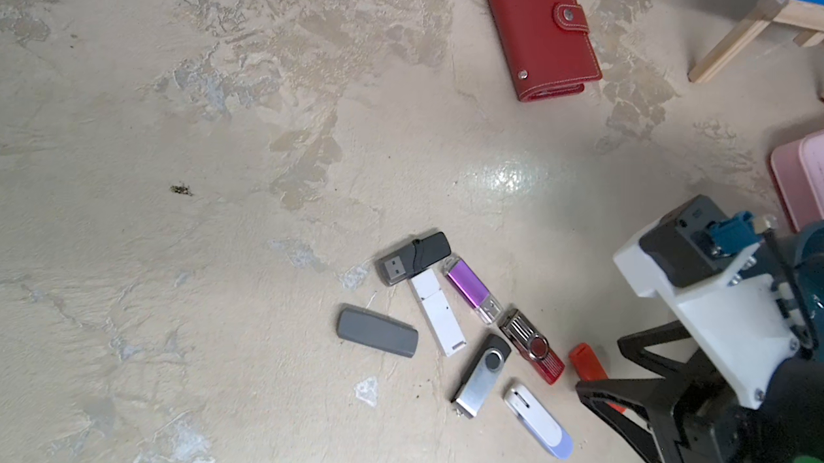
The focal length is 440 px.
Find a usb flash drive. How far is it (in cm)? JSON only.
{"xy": [458, 272], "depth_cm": 31.0}
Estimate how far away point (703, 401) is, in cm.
22.7
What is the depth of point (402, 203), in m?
0.314
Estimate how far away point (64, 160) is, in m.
0.258
